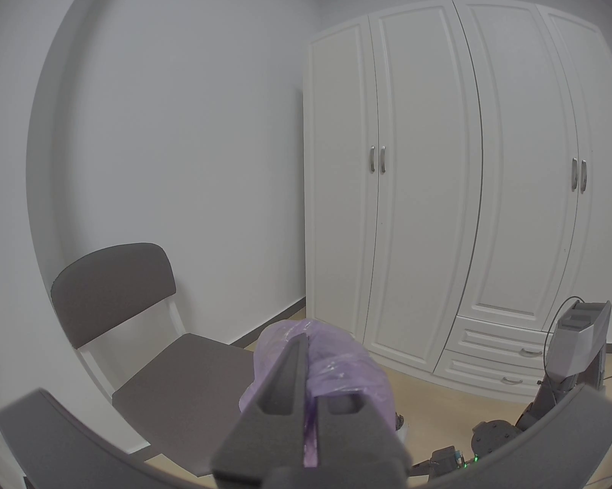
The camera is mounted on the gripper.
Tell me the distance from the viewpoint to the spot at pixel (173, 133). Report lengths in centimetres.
63.9 cm
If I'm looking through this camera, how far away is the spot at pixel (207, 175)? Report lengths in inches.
31.6 in
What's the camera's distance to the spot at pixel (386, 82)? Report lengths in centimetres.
62.0 cm
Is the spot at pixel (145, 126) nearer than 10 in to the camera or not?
nope
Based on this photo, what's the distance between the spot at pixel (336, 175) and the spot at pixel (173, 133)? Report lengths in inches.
29.0 in
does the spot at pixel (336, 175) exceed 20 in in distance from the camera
yep
